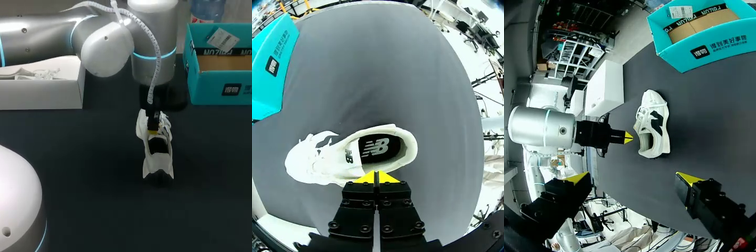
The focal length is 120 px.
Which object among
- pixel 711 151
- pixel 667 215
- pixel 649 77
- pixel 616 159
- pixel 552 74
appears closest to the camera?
pixel 711 151

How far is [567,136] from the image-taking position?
253mm

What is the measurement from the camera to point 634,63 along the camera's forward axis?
664 millimetres

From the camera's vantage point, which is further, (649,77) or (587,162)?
(587,162)

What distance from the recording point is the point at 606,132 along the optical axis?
0.321m

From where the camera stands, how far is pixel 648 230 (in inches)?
43.95

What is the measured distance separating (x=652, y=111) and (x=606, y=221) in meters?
3.238

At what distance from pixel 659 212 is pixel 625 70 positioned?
33.97 inches

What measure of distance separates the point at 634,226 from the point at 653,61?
2.497 metres

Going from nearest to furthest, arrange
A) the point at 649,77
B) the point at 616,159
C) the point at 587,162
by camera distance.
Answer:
the point at 649,77, the point at 616,159, the point at 587,162

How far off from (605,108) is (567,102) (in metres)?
3.133

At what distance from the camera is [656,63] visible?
523mm

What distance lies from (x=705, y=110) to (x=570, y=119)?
0.410 meters

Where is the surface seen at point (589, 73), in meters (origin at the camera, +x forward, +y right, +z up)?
(4.260, -1.684, 2.173)

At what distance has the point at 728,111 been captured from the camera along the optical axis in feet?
0.872

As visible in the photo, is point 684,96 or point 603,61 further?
point 603,61

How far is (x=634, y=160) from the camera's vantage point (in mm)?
611

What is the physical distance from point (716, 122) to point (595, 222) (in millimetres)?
3342

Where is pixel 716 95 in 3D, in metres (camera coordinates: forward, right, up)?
(0.300, 0.285, 0.107)

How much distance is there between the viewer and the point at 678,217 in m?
0.352

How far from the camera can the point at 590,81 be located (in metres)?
0.909

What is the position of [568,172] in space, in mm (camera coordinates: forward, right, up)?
(3783, -2351, -1745)

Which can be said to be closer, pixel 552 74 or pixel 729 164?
pixel 729 164
